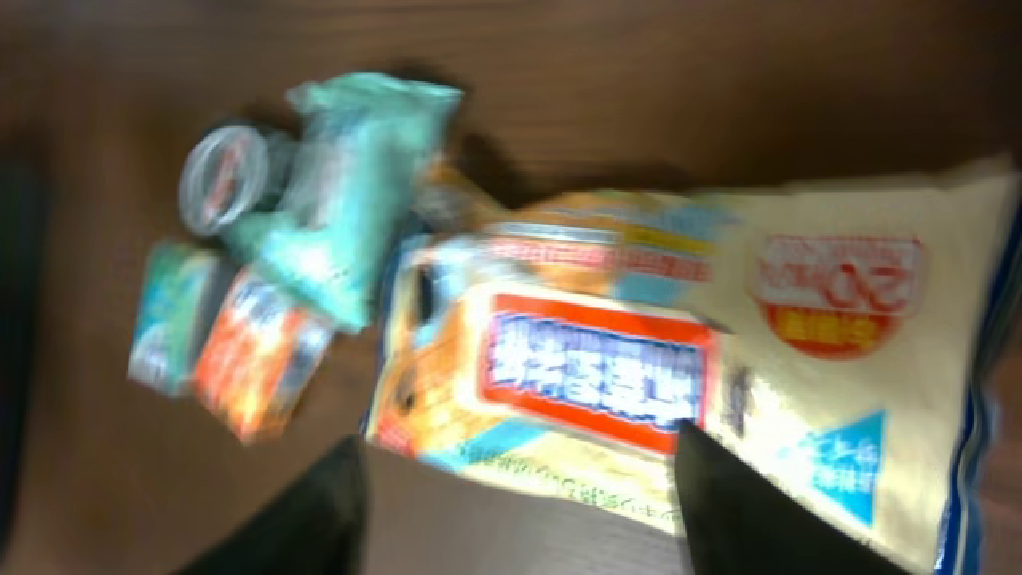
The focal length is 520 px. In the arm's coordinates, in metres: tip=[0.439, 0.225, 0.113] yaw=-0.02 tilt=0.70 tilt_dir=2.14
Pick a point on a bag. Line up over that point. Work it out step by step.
Bag: at (637, 368)
Where the gripper would land: (609, 427)
Gap right in the picture ≈ 0.010 m
Gap up in the picture ≈ 0.018 m
Picture right, in the arm's axes = (cos(yaw), sin(yaw)) = (cos(-0.02), sin(-0.02)) = (1.000, -0.020)
Picture up, in the arm's axes = (-sin(yaw), cos(yaw)) = (0.020, 1.000)
Move = gap right × picture right + gap up × picture up = 0.010 × (1.000, -0.020) + 0.018 × (0.020, 1.000) = (0.010, 0.018) m
Goal = tip + move = (0.439, 0.225) + (0.010, 0.018) = (0.449, 0.243) m
Length of the move = √(0.010² + 0.018²) = 0.021 m
Lined up to begin with (within 0.02 m)? 0.021 ≥ 0.02, so no
